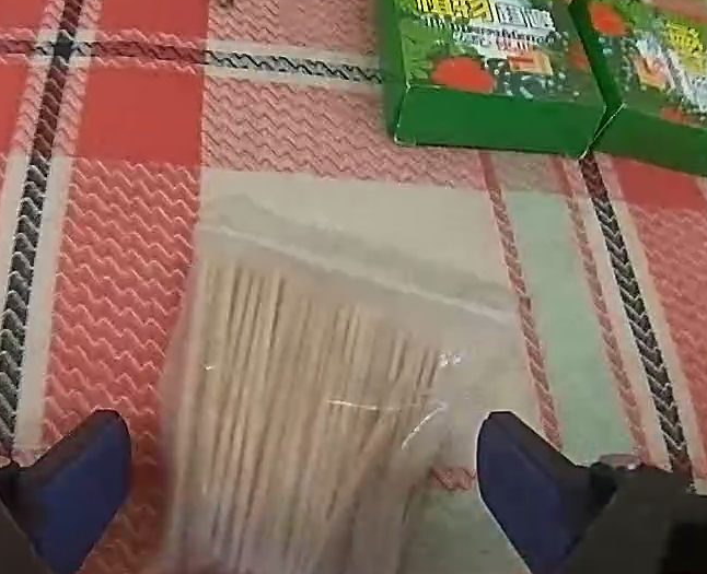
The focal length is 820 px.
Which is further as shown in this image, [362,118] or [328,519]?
[362,118]

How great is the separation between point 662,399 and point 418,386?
7.1cm

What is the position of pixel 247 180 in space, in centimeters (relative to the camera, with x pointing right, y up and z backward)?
(-2.7, 2.7, -20.3)

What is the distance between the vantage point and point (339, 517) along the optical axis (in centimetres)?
14.8

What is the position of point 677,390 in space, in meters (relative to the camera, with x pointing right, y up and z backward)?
(0.083, -0.027, -0.196)

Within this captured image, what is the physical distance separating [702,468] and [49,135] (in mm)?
185

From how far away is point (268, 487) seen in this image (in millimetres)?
147

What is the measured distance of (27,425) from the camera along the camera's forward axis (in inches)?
6.09

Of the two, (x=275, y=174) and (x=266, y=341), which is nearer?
(x=266, y=341)

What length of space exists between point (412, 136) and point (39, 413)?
122 mm

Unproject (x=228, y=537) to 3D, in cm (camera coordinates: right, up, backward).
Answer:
(-2.2, -4.6, -14.2)

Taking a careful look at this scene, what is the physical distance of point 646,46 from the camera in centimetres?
24.3

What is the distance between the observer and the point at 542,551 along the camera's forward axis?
0.378 ft

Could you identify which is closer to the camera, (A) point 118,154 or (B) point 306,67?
(A) point 118,154

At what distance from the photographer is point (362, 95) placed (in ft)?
0.748

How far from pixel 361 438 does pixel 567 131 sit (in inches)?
4.61

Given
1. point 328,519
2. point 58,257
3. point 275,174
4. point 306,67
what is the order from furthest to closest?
point 306,67, point 275,174, point 58,257, point 328,519

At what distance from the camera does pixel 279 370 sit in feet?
0.521

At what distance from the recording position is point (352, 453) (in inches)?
6.03

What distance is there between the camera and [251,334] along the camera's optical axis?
0.161 m

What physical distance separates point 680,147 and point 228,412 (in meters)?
0.163

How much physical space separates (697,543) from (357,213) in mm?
133

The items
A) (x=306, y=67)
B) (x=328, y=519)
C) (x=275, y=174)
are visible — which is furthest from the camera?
(x=306, y=67)
